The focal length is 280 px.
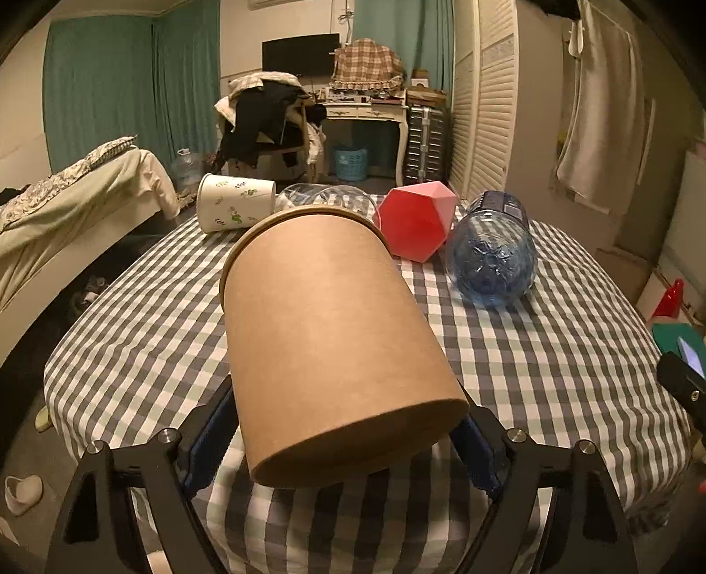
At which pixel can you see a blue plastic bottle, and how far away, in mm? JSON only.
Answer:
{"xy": [491, 262], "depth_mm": 173}

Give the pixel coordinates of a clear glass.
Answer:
(324,199)

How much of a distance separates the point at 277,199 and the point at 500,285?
0.741 feet

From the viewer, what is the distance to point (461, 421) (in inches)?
3.26

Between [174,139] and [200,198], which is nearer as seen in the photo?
[200,198]

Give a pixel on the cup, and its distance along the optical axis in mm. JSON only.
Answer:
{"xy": [333, 348], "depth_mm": 65}

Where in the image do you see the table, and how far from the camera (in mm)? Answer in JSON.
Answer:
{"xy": [555, 357], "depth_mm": 145}

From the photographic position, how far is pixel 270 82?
44.60 inches

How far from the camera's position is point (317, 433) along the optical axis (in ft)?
0.171

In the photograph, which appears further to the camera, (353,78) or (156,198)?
(353,78)

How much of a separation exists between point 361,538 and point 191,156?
273.2cm

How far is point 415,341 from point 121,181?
1313 mm

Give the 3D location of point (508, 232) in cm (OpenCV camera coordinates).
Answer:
(10.5, -3.8, 16.6)

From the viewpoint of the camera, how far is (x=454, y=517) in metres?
0.078

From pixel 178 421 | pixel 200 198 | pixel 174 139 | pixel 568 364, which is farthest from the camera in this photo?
pixel 174 139

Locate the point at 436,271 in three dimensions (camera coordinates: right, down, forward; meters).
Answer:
(0.069, -0.013, 0.223)

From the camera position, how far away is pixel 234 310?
0.088 metres

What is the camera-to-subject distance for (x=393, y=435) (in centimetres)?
7.4

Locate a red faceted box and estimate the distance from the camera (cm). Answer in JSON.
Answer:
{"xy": [417, 226], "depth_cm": 21.8}

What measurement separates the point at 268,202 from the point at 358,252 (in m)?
0.209

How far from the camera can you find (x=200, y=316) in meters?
0.173

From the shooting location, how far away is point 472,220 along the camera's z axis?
180 millimetres
